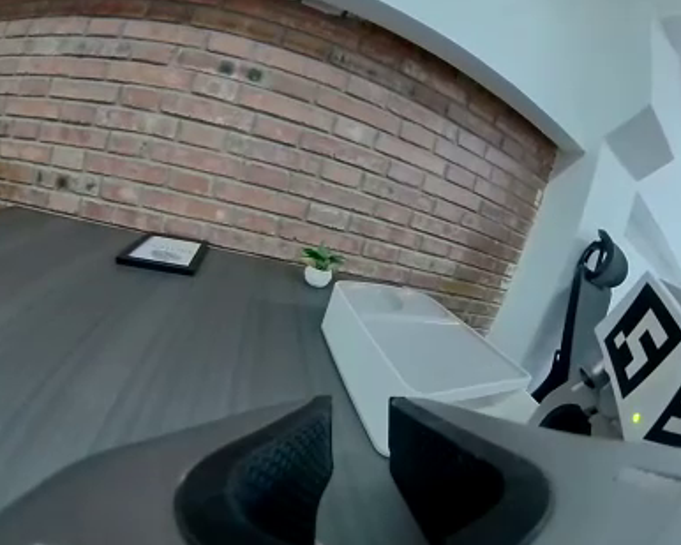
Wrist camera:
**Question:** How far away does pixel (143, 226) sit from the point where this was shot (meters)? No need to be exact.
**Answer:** 0.60 m

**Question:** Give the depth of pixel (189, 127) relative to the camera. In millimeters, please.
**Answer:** 551 mm

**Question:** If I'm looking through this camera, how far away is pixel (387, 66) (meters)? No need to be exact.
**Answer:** 0.59 m

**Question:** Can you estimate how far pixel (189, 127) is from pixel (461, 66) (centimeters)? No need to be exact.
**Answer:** 71 cm

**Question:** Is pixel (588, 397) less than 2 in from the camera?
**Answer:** no

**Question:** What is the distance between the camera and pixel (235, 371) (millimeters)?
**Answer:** 287 mm

